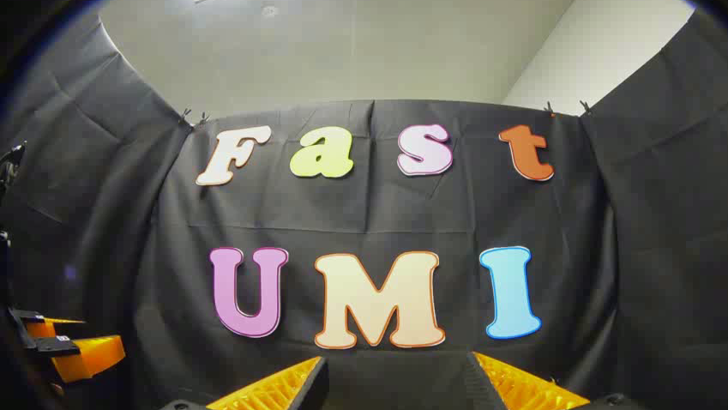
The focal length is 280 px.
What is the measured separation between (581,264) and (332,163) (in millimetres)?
897

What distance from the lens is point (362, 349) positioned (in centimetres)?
63.0

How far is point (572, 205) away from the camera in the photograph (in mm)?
745

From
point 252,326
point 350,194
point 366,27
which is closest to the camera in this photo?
point 252,326

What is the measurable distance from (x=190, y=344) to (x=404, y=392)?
2.181ft

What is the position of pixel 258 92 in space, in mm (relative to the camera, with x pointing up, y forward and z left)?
(1091, 2026, 911)

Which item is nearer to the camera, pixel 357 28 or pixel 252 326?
pixel 252 326

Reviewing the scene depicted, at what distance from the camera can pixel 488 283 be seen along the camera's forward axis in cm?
67.5

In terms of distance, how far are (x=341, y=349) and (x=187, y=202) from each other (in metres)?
0.805

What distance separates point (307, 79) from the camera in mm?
1911

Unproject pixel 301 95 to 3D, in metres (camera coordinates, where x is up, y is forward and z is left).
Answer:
(1.036, 2.088, 0.540)

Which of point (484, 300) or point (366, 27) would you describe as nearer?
point (484, 300)

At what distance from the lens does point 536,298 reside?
633 mm

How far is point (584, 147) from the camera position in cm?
84.8

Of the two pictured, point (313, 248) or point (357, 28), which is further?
point (357, 28)

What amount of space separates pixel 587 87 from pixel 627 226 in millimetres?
868

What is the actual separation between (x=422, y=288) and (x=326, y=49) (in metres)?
1.825

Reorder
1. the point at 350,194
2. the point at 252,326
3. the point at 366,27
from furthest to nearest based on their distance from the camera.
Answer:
1. the point at 366,27
2. the point at 350,194
3. the point at 252,326

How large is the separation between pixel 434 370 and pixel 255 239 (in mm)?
665

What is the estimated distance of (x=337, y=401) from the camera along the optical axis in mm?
572

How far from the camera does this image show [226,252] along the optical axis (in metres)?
0.753

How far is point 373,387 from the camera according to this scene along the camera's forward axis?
582mm

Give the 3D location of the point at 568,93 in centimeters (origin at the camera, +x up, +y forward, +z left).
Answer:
(75.3, 109.2, -108.3)
